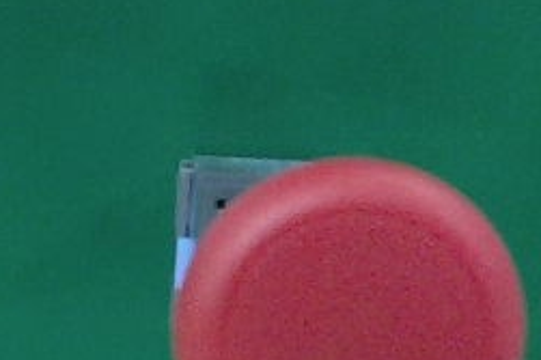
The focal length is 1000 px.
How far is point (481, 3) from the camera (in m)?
0.174
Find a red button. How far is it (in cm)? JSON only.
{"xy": [352, 311], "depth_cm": 14.2}
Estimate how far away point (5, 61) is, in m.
0.176
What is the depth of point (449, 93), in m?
0.176
